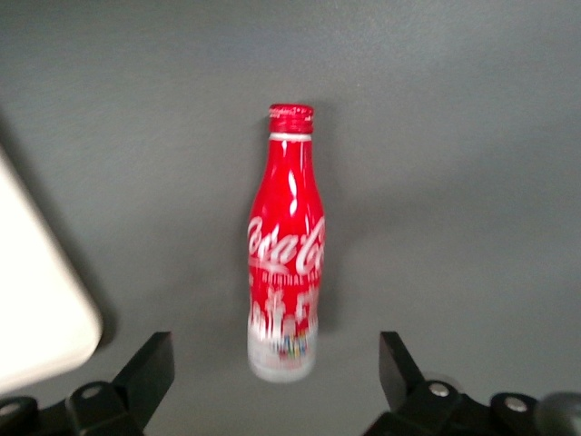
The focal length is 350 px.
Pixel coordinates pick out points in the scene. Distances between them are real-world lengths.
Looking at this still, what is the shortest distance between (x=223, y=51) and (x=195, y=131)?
0.06 m

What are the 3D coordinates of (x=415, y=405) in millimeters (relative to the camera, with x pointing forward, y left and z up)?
(89, -31, -48)

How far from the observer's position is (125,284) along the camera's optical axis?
0.27 metres

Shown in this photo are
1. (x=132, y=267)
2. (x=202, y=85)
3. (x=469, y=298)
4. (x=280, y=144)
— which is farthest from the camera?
(x=469, y=298)

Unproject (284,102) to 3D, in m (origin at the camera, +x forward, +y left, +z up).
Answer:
(0.241, 0.007, 0.080)

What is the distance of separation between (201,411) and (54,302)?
153 millimetres

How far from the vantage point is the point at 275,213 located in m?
0.21

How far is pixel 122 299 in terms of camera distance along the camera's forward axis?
0.895ft

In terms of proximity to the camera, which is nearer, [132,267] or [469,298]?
[132,267]

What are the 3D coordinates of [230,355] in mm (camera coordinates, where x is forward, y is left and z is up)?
(292, 54, -115)

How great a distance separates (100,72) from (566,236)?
0.37m

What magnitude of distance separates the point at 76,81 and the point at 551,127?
1.102 ft

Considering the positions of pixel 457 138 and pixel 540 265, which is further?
pixel 540 265

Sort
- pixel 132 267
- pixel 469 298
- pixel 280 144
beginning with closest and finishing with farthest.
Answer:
pixel 280 144 → pixel 132 267 → pixel 469 298

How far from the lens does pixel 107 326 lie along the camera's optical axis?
278mm

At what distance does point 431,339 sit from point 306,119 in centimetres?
21.6

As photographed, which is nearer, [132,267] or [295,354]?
[295,354]

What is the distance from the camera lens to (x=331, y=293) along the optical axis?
282 mm

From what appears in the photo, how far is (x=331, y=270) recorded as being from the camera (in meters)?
0.28

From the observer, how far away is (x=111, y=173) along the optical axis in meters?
0.25

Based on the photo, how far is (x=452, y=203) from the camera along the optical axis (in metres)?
0.27

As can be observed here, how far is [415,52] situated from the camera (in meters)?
0.24

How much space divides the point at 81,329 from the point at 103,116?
165mm
